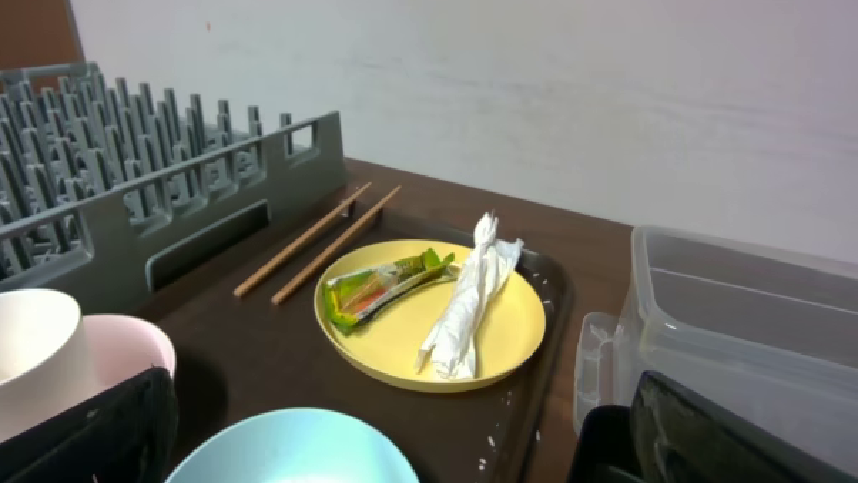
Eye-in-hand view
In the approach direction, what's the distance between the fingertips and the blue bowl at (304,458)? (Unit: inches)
Approximately 3.9 inches.
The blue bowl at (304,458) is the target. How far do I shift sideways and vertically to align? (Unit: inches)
1.9 inches to the left and 5.1 inches down, roughly.
